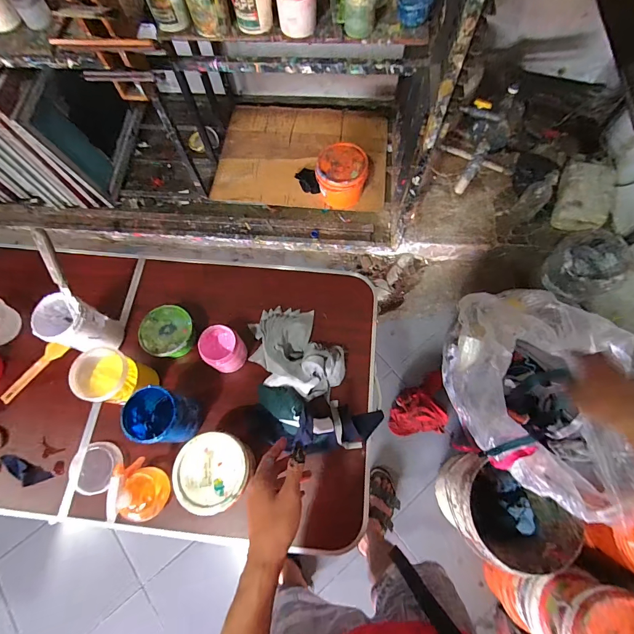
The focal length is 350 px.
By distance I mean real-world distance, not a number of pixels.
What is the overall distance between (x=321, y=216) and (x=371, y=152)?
0.436 metres

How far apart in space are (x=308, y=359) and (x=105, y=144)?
1.663 meters

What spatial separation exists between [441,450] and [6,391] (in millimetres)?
1347

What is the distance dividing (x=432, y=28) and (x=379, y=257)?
32.86 inches

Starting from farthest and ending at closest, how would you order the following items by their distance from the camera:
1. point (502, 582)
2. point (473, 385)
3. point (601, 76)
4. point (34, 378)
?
point (601, 76) → point (502, 582) → point (473, 385) → point (34, 378)

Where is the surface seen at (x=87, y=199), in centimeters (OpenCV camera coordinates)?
(-104.9, -53.5, 157.5)

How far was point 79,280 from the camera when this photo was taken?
759 mm

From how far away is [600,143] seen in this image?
56.59 inches

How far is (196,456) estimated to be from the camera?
0.602m

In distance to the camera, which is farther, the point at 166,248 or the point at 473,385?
the point at 166,248

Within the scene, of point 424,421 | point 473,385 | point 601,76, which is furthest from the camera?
point 601,76

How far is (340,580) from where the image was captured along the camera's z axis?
1200mm

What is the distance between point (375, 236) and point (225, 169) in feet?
2.725

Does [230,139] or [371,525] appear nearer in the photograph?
[371,525]

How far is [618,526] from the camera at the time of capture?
79.4 centimetres

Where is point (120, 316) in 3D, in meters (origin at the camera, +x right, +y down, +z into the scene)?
(-0.477, -0.002, 0.841)

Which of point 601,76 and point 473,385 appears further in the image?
point 601,76

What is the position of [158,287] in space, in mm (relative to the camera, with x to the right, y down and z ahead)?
(-388, -72, 845)

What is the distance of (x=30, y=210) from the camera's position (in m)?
1.637

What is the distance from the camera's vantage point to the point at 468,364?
0.940 m

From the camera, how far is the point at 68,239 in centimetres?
164.1

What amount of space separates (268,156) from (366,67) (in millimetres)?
812

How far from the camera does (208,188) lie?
167.2 centimetres
